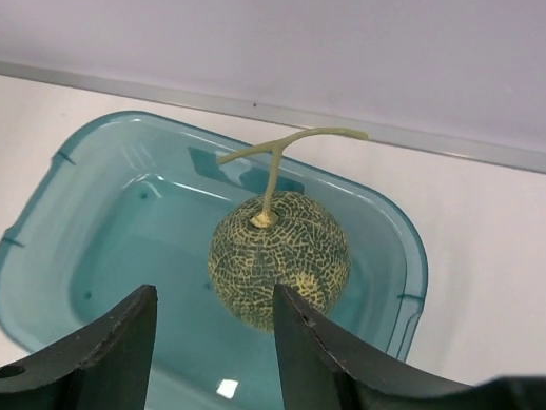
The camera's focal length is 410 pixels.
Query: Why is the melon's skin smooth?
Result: The melon's skin isn't smooth; it has a net-like pattern.
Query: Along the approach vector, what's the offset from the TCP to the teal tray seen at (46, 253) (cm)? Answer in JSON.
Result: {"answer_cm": 18.0}
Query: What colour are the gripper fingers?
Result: The gripper fingers are black.
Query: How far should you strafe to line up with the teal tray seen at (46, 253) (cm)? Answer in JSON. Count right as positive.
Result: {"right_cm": -17.9}
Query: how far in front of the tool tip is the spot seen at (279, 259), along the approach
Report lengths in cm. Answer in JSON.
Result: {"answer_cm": 9.1}
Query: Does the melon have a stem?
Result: Yes, a stem sticks up from its top.
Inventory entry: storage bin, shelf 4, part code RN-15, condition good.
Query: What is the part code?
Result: RN-15
